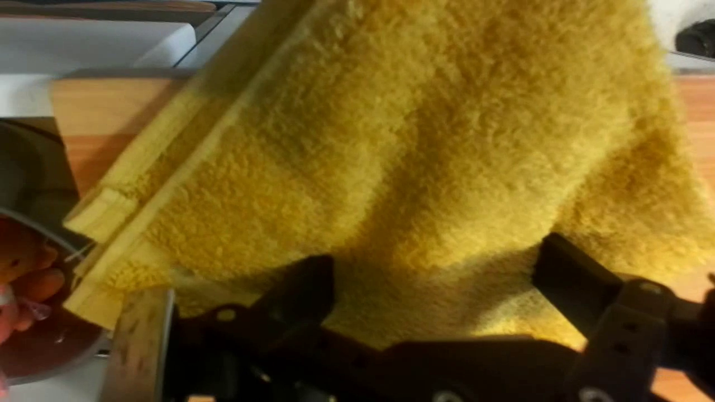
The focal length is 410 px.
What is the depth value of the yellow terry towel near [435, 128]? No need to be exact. The yellow terry towel near [435, 128] sits 119mm from the camera.
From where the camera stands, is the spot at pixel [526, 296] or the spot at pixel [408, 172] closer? Between the spot at pixel [526, 296] and the spot at pixel [408, 172], the one more in the foreground is the spot at pixel [408, 172].
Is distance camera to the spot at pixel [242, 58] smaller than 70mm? Nope
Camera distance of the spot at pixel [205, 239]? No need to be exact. The distance from the camera to the spot at pixel [205, 239] is 127mm.
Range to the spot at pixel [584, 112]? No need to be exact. Relative to the camera, the spot at pixel [584, 112] sits at a depth of 117mm.
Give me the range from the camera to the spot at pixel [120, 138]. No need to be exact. The camera sees the spot at pixel [120, 138] at a depth of 120mm.
